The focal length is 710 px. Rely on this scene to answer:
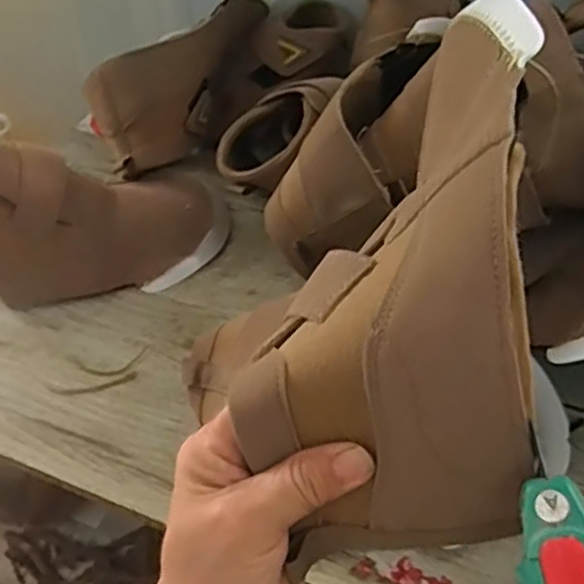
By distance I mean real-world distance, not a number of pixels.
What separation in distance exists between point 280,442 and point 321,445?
0.02m

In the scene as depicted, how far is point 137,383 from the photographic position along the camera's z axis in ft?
1.96

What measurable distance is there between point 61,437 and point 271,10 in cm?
55.0

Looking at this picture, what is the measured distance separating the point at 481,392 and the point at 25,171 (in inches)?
19.53

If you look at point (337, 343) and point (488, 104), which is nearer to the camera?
point (337, 343)

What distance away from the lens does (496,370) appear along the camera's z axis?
238mm

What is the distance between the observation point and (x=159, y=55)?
27.36 inches

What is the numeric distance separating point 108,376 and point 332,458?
0.38 m

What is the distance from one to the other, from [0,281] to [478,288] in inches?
20.29

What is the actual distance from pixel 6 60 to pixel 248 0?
1014 mm

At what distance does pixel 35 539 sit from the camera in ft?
3.46

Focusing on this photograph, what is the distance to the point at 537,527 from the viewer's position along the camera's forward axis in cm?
22.4

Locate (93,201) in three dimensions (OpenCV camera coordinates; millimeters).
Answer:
(-185, -84, 652)

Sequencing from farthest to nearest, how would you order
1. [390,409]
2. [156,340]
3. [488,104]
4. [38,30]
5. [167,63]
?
[38,30]
[167,63]
[156,340]
[488,104]
[390,409]

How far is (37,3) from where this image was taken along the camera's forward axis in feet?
5.01

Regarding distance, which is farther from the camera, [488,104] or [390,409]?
[488,104]

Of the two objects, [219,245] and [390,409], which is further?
[219,245]

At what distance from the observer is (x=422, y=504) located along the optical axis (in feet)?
0.86

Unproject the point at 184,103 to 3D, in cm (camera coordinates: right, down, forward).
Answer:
(-10.8, -19.0, 71.3)

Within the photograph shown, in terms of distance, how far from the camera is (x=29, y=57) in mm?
1556

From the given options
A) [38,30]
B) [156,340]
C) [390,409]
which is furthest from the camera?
[38,30]

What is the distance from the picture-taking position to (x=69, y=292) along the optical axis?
65.2 centimetres

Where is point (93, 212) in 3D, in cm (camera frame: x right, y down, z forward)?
(-18.5, -7.4, 65.2)
